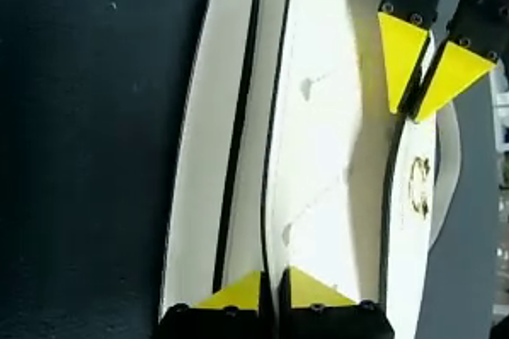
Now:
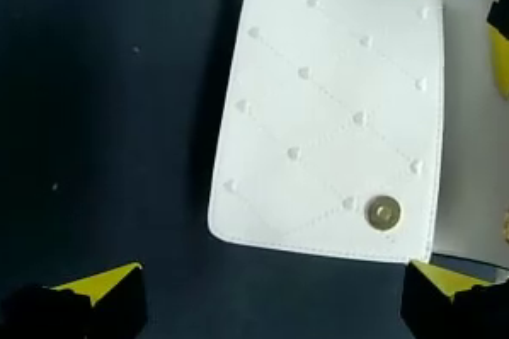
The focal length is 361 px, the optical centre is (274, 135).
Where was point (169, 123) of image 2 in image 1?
[163, 119]
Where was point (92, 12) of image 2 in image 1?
out of view
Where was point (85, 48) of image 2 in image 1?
out of view
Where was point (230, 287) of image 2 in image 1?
out of view
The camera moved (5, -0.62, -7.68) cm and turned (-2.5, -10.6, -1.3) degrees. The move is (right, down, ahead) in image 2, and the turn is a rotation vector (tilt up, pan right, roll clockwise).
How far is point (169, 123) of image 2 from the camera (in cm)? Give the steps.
In image 1: (163, 119)
Lens distortion: small
Corrected for the turn = (163, 119) rotated by (2.5, 10.6, 1.3) degrees = (233, 102)
Disparity in x = 233 − 169 = 64 px
Pixels from centre = 233 − 274 = -41 px
Depth = (focal length × move right − pixels from centre × move ahead) / disparity = (361 × 5 − (-41) × (-7.68)) / 64 = (1805 − 314.88) / 64 = 1490.12 / 64 = 23.3 cm
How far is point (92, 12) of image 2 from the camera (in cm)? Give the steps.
In image 1: out of view, so can't triangulate
Depth by eye ≈ 20.6 cm
